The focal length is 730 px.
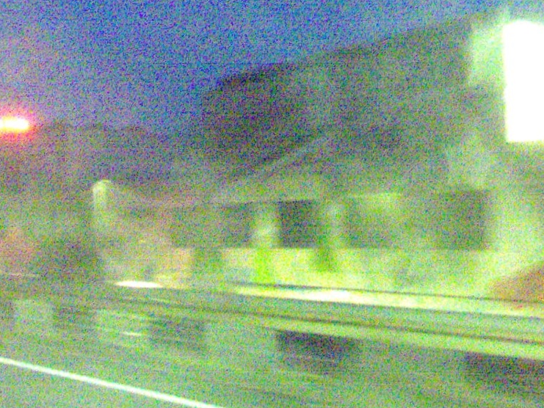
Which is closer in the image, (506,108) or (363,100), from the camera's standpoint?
(506,108)

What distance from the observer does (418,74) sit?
33903mm

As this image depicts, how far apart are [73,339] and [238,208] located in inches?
835

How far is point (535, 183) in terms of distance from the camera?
98.2 ft

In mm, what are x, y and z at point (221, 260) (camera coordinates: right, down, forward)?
(-3076, 3316, 44326)

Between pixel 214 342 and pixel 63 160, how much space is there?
133 feet

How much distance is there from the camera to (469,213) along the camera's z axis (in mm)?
32389

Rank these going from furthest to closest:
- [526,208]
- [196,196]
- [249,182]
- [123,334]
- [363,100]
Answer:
[196,196]
[249,182]
[363,100]
[526,208]
[123,334]

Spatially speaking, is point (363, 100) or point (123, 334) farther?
point (363, 100)

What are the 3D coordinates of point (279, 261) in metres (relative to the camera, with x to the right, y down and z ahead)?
(0.41, 3.12, 40.63)

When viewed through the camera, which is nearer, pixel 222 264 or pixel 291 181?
pixel 291 181

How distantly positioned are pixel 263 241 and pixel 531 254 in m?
16.1

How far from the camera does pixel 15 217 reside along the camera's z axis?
64.8m

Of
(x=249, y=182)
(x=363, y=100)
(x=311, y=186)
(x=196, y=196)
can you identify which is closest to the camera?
(x=363, y=100)

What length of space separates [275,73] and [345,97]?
652cm

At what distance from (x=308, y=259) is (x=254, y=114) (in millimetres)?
8922

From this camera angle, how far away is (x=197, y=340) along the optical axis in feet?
69.9

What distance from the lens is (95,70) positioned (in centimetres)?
296

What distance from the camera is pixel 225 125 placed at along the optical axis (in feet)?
144

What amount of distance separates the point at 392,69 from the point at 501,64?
18.5ft

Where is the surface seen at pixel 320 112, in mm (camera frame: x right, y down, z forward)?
(2542, -4638, 38356)

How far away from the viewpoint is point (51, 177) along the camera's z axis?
59878 mm

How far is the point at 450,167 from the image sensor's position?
32.8m
